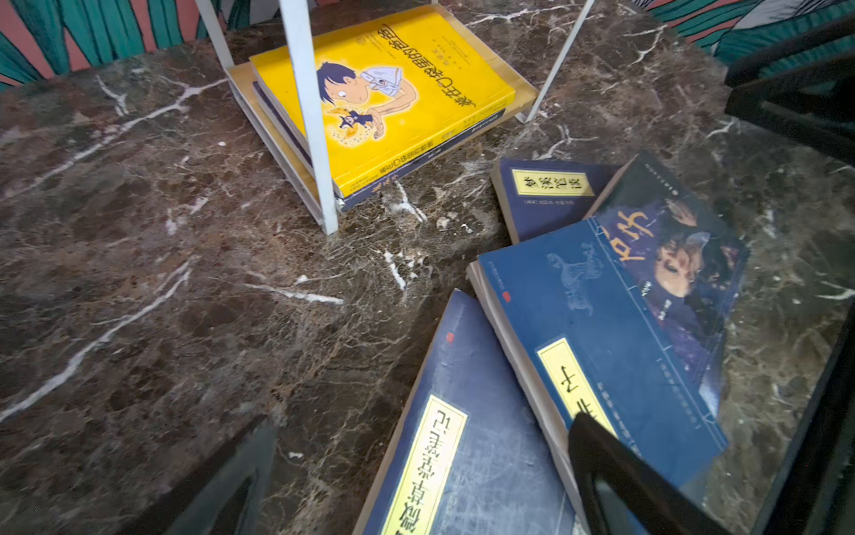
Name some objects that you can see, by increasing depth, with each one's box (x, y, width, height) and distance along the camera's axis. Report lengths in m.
blue book: [353, 290, 222, 245]; 0.206 m
blue book: [468, 218, 259, 269]; 0.228 m
white metal rack: [195, 0, 399, 235]; 0.262 m
yellow book: [251, 6, 263, 192]; 0.281 m
blue book: [591, 152, 158, 262]; 0.284 m
blue book: [491, 157, 128, 87]; 0.311 m

